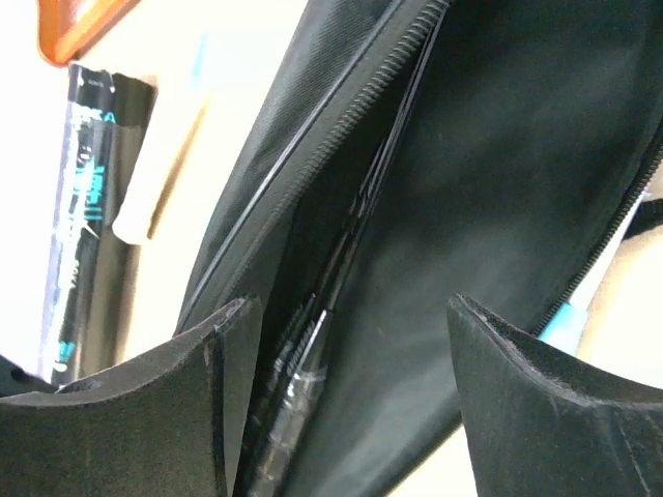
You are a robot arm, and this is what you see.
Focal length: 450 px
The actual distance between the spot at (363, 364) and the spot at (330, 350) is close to 2.2 centimeters.
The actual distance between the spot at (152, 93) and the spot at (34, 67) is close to 42.7 centimeters.
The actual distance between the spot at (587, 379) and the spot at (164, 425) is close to 7.3 centimeters.
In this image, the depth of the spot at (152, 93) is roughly 44.4 centimeters.
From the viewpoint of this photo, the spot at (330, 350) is 26.7 centimeters away.
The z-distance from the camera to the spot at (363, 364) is 25.6 centimeters.
